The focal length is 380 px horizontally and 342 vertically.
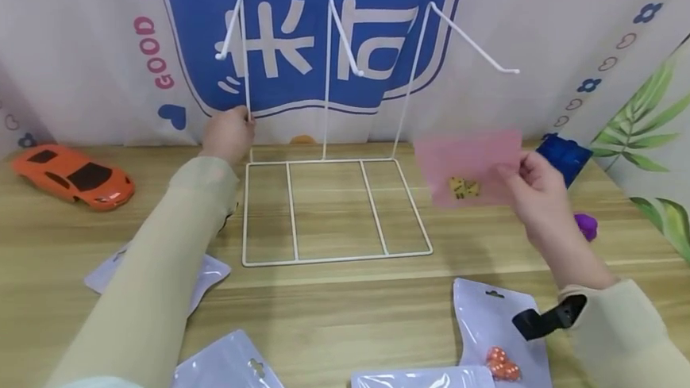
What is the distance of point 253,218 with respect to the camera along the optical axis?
540mm

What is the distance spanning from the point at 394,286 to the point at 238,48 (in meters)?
0.394

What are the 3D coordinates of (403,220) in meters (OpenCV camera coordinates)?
(0.086, 0.044, 0.569)

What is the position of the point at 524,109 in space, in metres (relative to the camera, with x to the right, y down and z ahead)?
(0.292, -0.154, 0.625)

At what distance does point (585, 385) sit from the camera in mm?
422

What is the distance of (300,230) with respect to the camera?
537 mm

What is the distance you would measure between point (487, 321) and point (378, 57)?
40.2 cm

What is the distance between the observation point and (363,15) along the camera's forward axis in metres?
0.478

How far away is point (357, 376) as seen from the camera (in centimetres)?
40.0

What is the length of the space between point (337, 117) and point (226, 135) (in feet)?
0.701

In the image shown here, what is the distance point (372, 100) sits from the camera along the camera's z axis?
0.605 meters

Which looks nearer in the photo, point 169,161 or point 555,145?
point 169,161

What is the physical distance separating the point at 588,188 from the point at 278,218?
0.510m

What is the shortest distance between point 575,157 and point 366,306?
47.8 centimetres

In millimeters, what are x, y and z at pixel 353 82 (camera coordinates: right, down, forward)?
(13, -186, 565)

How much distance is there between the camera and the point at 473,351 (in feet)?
1.433

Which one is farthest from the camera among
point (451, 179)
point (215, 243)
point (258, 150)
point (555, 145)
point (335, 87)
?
point (555, 145)

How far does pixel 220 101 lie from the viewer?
0.547 m

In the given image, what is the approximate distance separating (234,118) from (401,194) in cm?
28.1

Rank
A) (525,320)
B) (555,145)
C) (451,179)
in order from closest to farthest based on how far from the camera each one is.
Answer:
(525,320), (451,179), (555,145)

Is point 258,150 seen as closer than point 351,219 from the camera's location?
No

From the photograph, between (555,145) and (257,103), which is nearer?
(257,103)

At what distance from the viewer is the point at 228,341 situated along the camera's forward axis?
42.0 cm
